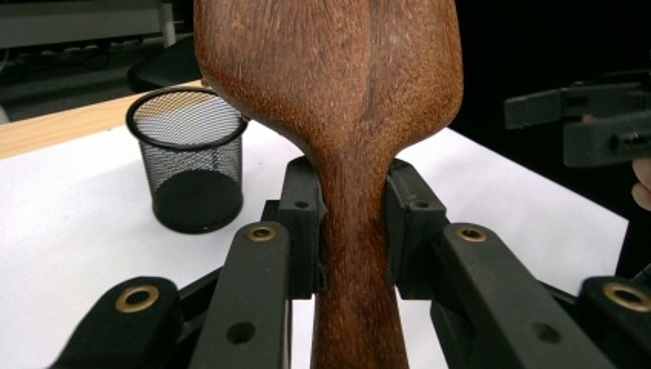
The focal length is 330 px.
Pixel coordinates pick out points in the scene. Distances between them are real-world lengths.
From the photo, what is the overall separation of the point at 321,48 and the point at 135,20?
73.54 inches

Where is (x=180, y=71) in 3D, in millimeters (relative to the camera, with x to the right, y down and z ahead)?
(-424, -331, 968)

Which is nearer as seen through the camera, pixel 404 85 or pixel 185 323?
pixel 185 323

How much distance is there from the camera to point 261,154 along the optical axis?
1.294 ft

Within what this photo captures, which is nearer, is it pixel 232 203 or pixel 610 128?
pixel 610 128

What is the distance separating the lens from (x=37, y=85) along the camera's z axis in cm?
153.0

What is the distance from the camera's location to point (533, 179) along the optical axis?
452 mm

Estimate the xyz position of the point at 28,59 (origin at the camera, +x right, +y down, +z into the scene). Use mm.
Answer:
(-1514, -640, 1687)

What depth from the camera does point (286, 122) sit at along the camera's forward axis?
8.7 cm

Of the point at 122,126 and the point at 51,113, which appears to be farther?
the point at 51,113

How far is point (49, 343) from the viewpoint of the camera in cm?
21.4

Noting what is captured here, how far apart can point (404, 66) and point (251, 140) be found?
0.345 meters

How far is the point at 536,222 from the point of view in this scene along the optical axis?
386 millimetres

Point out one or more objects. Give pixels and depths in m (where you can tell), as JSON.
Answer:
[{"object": "handle", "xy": [353, 223], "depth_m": 0.089}, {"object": "black mesh cup", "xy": [188, 157]}]

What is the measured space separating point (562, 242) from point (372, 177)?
1.258ft

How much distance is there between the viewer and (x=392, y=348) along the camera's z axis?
7.5 cm

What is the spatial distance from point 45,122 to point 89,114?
4.7cm

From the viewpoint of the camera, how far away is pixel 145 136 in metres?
0.232
